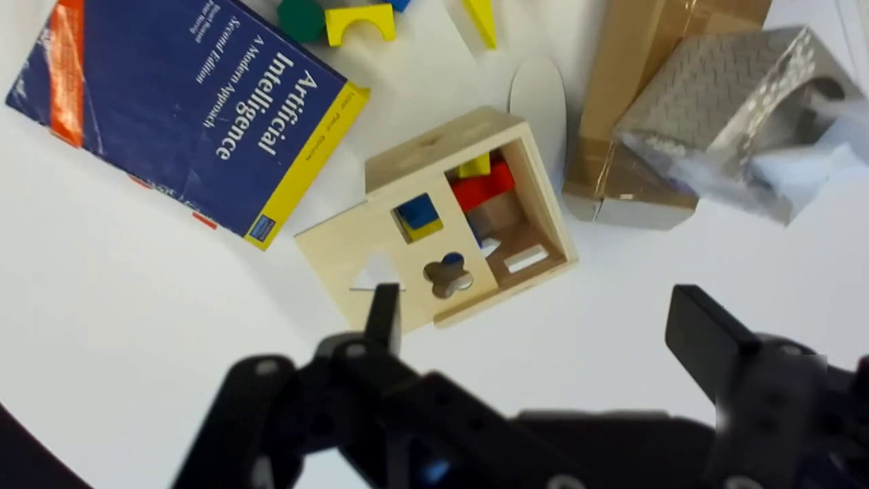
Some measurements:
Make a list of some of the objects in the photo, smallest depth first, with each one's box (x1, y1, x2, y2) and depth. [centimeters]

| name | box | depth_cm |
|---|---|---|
| tissue box | [616, 27, 864, 223] | 39.1 |
| blue toy block | [396, 194, 439, 230] | 42.6 |
| tissue box | [6, 0, 367, 249] | 44.1 |
| brown cardboard box | [563, 0, 772, 229] | 50.2 |
| red toy block | [451, 160, 515, 212] | 50.2 |
| wooden shape sorter box | [296, 107, 578, 333] | 51.1 |
| white oval object | [509, 58, 567, 192] | 51.9 |

